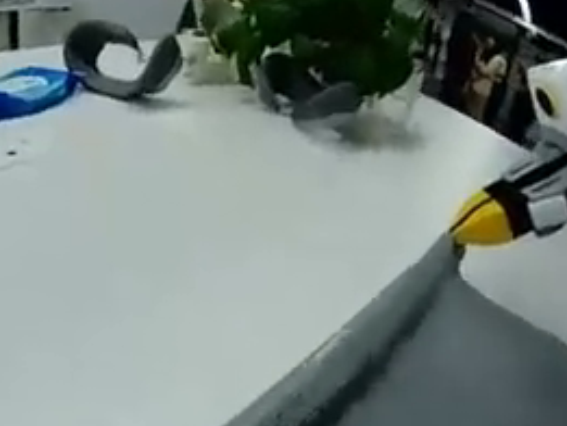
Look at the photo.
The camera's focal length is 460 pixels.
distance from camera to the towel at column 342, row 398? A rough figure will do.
20 centimetres
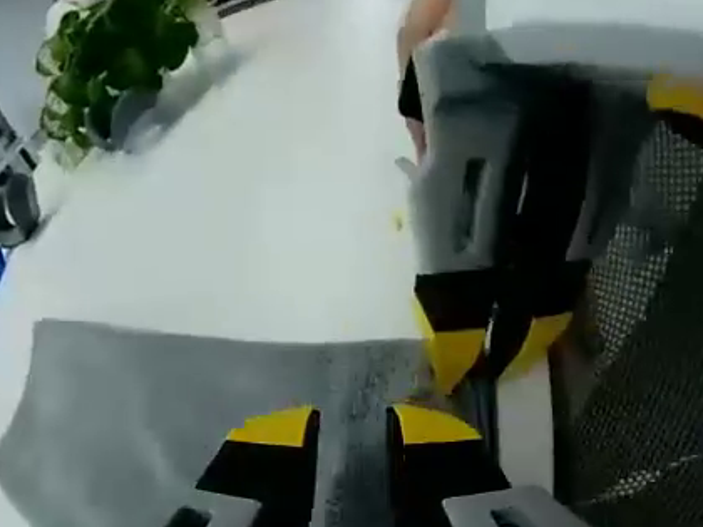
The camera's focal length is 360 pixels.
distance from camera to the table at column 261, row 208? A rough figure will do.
27 centimetres
